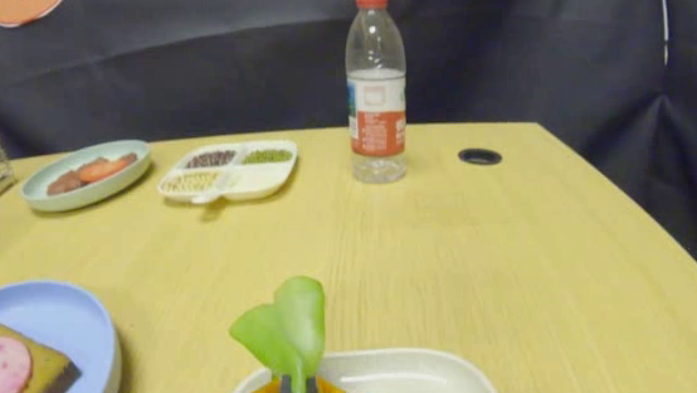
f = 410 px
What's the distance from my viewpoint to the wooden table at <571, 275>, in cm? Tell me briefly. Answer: The depth of the wooden table at <571, 275> is 29.2 centimetres.
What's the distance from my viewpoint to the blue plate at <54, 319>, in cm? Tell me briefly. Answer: The depth of the blue plate at <54, 319> is 23.4 centimetres.
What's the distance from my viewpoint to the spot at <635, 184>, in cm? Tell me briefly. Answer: The depth of the spot at <635, 184> is 73.5 centimetres.
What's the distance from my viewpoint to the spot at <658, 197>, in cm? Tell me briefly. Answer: The depth of the spot at <658, 197> is 68.3 centimetres.
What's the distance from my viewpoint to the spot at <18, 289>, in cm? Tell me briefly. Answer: The depth of the spot at <18, 289> is 23.7 centimetres.
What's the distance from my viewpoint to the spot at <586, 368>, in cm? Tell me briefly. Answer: The depth of the spot at <586, 368> is 20.5 centimetres.
